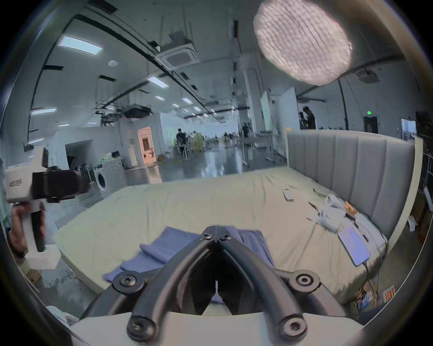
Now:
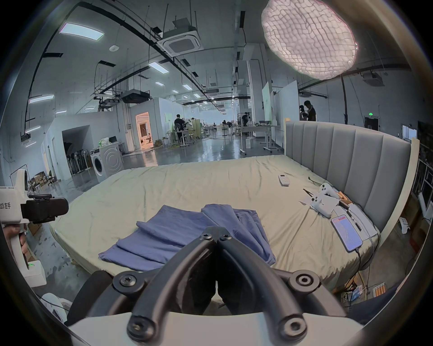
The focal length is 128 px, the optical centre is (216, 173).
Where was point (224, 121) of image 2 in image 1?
[226, 133]
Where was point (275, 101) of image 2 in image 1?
[274, 110]
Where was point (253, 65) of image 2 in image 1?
[250, 75]
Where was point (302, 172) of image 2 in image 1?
[306, 184]
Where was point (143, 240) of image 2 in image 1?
[146, 263]
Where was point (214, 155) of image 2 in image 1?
[217, 168]
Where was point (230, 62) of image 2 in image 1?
[227, 73]
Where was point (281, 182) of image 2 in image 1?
[285, 196]
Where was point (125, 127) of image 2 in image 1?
[127, 142]
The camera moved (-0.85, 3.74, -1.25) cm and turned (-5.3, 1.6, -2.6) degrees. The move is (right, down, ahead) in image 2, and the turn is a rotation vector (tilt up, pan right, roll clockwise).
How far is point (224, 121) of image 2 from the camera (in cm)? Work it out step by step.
In image 1: (226, 133)
Lens distortion: small
With the camera's turn undone = (226, 133) rotated by (5.3, -1.6, 2.6) degrees = (225, 120)
Disparity in x = 225 - 224 = 1 px, too small to triangulate
Depth ≈ 701.0 cm
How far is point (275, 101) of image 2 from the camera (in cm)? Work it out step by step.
In image 1: (274, 110)
Lens distortion: too large to triangulate
Depth ≈ 351.8 cm
